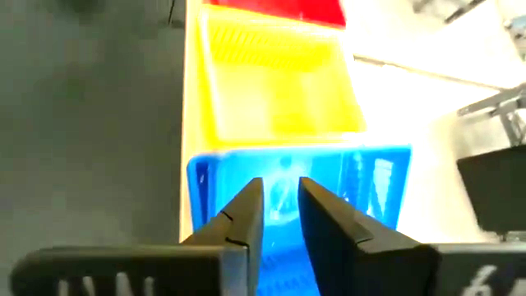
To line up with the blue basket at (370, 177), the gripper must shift right.
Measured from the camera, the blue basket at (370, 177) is 9.3 inches away.
